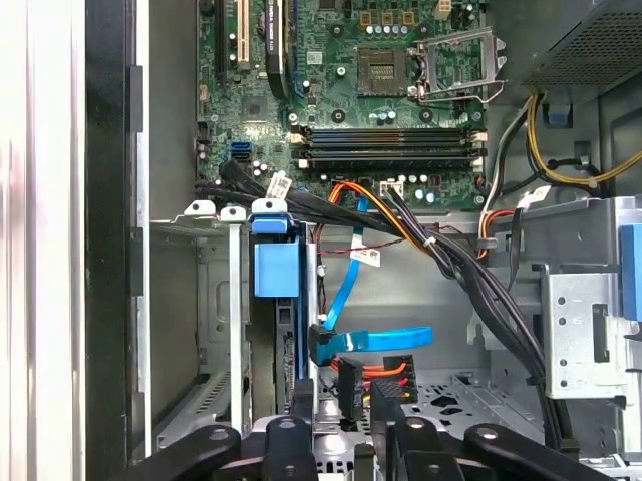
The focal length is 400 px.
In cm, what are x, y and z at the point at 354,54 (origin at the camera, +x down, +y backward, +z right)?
(-16.4, -34.2, 3.1)

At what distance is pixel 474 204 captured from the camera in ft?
1.11

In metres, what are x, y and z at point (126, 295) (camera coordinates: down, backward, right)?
(0.023, -0.180, -0.087)

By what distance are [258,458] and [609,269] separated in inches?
7.53

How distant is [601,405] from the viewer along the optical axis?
0.20m

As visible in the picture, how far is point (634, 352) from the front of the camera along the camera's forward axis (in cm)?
19.1

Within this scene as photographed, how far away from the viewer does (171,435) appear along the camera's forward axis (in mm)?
212

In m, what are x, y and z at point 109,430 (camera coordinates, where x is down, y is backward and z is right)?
(0.083, -0.176, -0.093)

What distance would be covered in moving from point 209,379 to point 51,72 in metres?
0.31

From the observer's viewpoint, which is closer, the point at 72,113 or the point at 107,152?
the point at 107,152

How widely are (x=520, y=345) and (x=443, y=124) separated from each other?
0.649ft

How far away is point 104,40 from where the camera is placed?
0.18m

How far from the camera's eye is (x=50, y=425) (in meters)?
0.35

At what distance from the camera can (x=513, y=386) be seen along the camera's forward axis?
30.1cm

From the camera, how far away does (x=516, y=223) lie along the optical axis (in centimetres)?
27.1

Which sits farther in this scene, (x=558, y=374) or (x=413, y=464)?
(x=558, y=374)

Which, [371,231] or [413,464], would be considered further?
[371,231]

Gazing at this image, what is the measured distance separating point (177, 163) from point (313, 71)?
0.14 m

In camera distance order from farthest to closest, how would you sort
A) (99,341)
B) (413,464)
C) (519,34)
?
(519,34)
(99,341)
(413,464)

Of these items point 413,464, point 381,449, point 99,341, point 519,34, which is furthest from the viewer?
point 519,34

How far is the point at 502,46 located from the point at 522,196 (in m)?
0.12

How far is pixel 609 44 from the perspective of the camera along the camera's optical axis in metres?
0.25

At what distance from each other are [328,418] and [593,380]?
0.14 meters
